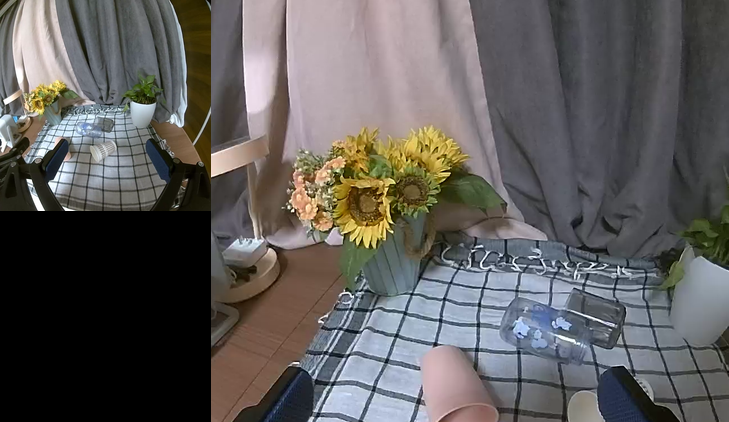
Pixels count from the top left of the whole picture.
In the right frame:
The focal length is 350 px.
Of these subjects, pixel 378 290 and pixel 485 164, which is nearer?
pixel 378 290

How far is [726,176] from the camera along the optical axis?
0.461 metres

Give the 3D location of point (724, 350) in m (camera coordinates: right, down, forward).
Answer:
(0.440, 0.211, 0.436)

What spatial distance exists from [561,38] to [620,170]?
0.819 feet

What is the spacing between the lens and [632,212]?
567mm

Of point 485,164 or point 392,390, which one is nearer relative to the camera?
point 392,390

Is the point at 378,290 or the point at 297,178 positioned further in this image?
the point at 378,290

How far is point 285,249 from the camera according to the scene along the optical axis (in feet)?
2.386

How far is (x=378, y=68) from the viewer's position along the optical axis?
1.903 feet

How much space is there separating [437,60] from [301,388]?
1.819ft

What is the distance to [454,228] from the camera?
0.699m

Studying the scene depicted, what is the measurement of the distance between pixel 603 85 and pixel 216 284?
2.306 feet

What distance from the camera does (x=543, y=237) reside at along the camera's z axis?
2.267 feet

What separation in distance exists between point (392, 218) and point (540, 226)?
0.367 m

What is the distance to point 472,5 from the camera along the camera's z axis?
1.842 ft

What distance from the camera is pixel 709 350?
1.449 feet

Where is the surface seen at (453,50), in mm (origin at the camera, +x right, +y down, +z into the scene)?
(-27, -288, 571)

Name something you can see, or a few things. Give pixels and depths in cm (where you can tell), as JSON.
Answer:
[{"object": "lamp", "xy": [226, 160], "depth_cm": 45.2}, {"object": "pink cup", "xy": [456, 403], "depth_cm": 30.0}, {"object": "sunflower vase", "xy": [397, 260], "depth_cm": 54.0}, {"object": "square grey glass", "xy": [595, 317]}, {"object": "white potted plant", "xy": [710, 294], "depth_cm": 42.1}]
